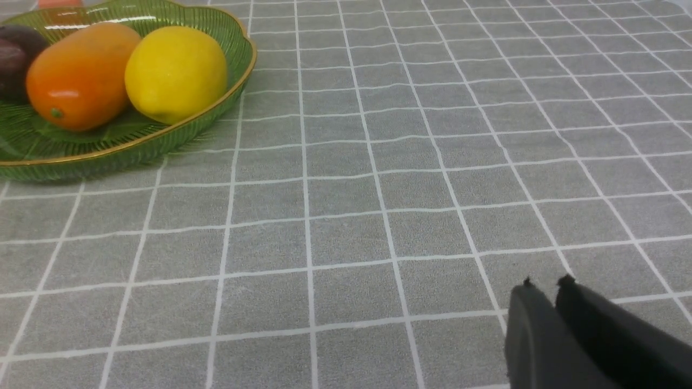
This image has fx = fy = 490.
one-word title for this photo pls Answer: Fruit
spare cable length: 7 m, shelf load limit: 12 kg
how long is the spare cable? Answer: 7 m
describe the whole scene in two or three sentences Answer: A green dish holding yellow, orange and dark fruit-like items sits at the upper left on a grey surface with a grid of white lines. Most of the surface is empty. A dark, blurry shape, probably part of the gripper, pokes in at the lower right, and a bit of something reddish shows at the top left edge.
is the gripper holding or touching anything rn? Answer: No, nothing is visibly held or touched by the dark gripper part at the lower right.
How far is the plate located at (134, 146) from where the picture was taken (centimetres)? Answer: 29.7 centimeters
